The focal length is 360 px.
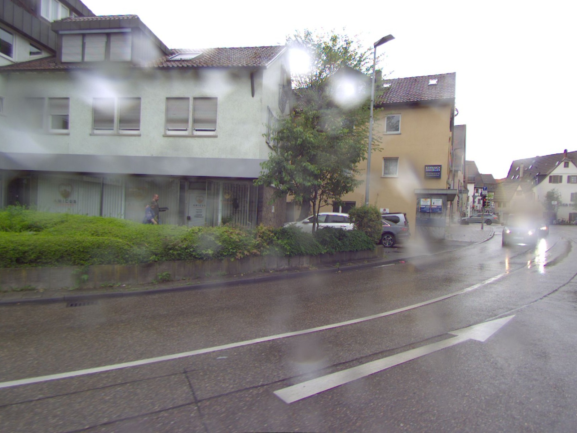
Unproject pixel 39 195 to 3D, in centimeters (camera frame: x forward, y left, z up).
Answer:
(1525, 1081, 89)

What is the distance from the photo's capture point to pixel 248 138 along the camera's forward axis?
13.7 m

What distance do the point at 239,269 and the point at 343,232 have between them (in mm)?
4309

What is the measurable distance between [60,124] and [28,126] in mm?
3202

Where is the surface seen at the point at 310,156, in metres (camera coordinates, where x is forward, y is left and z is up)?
(11.11, -0.68, 1.81)

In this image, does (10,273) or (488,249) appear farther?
(488,249)

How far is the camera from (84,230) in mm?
7667

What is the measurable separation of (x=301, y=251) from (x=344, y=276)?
217 centimetres

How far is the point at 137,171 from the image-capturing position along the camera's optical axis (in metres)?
14.4

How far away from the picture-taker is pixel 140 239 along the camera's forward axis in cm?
806

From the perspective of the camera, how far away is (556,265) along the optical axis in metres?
12.3

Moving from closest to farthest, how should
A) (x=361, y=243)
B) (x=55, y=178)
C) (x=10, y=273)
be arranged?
1. (x=10, y=273)
2. (x=361, y=243)
3. (x=55, y=178)

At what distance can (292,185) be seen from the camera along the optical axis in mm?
10560

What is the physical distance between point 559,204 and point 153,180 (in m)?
71.1

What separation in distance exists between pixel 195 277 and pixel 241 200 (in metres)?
7.38

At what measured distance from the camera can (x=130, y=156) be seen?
13.5m

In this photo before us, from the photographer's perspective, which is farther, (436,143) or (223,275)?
(436,143)

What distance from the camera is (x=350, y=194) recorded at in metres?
25.3

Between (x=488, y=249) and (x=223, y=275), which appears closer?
(x=223, y=275)

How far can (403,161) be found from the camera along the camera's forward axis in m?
23.9

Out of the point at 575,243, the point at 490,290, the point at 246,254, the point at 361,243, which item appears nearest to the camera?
the point at 490,290

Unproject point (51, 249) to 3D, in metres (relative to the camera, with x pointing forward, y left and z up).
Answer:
(7.03, 4.75, -0.64)

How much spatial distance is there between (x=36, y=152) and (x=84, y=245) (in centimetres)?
952
